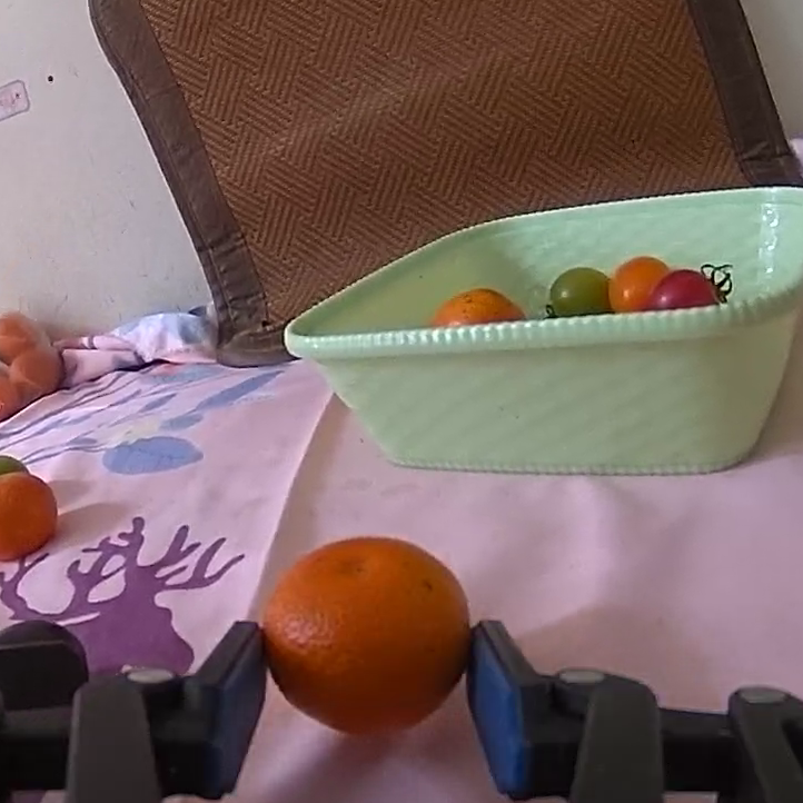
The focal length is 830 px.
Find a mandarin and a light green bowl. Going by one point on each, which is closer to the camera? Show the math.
Mandarin: at (366, 631), depth ≈ 12.9 cm
Light green bowl: at (547, 409), depth ≈ 22.9 cm
Comparison: 12.9 < 22.9
Closer: mandarin
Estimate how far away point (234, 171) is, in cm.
51.5
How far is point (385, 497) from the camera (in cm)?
26.4
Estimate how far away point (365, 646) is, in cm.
12.8
